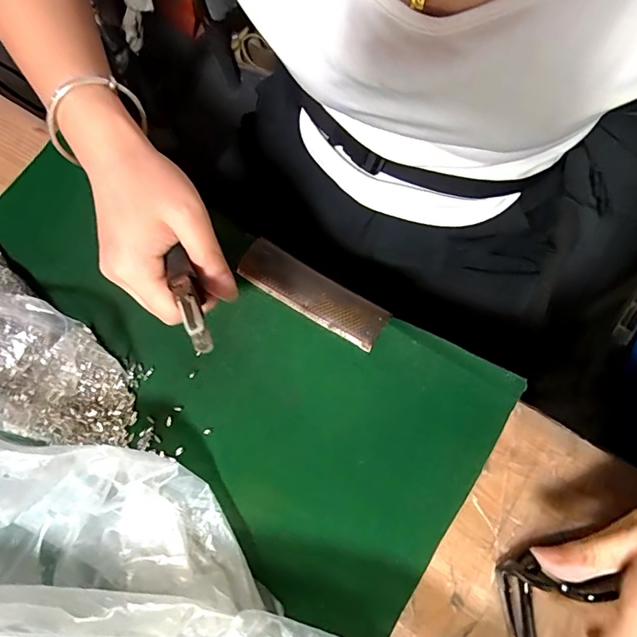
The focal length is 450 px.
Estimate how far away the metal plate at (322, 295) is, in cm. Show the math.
Edge pixels: (243, 255), (379, 335)
Physical size ~ 11.8 cm
Size in pixels = sqrt((379 - 243)**2 + (335 - 255)**2) = 158 px
Distance = focal length * physical size / size in pixels = 450 * 11.8 / 158 = 33.6 cm
